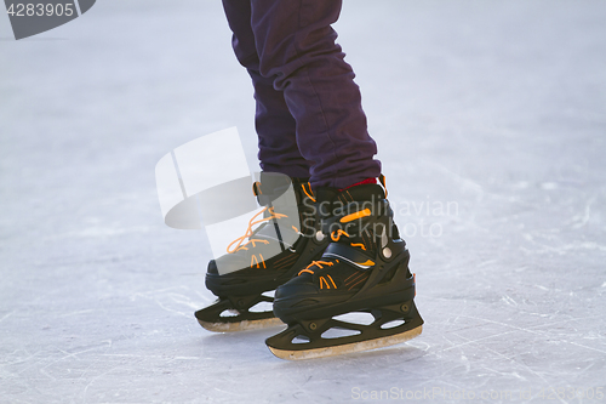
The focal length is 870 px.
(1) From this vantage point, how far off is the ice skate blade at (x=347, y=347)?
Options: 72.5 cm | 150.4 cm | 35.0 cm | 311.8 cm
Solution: 150.4 cm
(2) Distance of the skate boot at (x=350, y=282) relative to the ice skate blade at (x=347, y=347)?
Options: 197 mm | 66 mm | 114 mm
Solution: 114 mm
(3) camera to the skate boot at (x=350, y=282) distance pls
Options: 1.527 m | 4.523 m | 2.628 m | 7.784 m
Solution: 1.527 m
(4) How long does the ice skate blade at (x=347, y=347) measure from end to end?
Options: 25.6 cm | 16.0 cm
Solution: 25.6 cm
